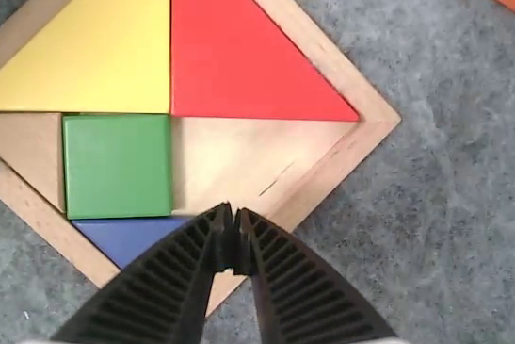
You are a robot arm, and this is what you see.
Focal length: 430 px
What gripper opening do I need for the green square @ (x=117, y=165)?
3.7 centimetres

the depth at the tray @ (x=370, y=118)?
16.5 centimetres

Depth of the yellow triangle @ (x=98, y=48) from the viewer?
15.0 centimetres

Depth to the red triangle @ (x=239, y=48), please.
15.5 centimetres

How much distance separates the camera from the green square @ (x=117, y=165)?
15.4 centimetres

